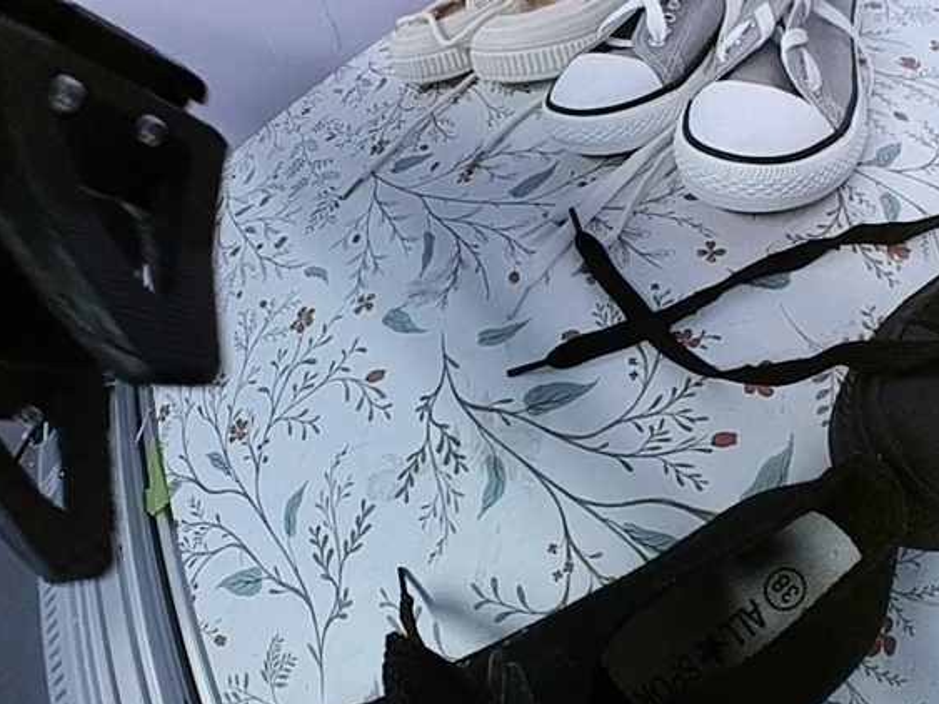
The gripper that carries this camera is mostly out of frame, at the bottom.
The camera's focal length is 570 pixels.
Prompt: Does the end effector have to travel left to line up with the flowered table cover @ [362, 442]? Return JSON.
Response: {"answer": true}

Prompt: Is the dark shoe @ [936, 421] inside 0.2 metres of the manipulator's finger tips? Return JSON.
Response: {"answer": true}

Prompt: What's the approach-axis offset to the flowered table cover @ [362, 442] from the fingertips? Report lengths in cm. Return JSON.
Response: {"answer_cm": 16.9}

